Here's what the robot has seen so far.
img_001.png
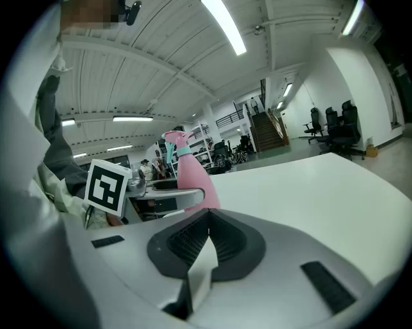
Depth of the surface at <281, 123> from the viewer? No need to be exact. 3.5 meters
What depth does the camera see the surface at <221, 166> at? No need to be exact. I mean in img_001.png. 2.6 meters
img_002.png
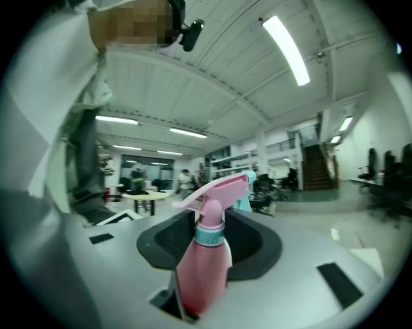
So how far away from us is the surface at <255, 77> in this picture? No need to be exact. 1.4 meters
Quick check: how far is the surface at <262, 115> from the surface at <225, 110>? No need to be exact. 1.1 meters
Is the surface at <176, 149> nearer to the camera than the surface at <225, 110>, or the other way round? the surface at <225, 110>
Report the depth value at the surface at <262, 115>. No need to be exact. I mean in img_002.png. 2.5 meters
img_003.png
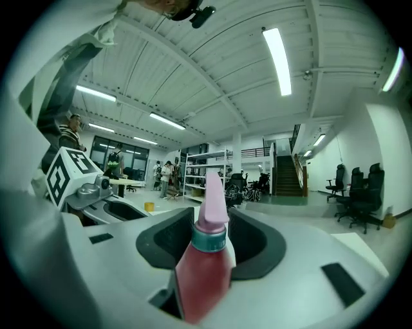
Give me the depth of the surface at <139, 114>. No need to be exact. 2.8 meters
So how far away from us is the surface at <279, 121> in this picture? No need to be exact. 2.5 meters
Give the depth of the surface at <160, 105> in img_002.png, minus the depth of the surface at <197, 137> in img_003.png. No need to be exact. -2.3 meters
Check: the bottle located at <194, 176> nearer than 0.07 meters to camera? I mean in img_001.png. no
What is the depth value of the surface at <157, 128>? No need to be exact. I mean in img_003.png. 3.8 meters
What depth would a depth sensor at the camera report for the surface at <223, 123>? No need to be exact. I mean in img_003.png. 3.3 meters
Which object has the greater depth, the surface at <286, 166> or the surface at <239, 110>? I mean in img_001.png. the surface at <239, 110>
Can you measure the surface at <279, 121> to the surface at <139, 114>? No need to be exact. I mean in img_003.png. 4.7 meters
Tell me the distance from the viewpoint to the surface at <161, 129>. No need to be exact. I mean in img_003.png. 3.9 meters
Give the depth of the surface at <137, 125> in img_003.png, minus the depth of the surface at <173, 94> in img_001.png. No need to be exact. 1.1 meters
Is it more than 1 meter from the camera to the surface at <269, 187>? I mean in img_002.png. yes
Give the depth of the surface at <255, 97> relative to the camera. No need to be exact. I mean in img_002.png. 2.0 meters
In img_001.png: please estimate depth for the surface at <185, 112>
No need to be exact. 3.6 meters
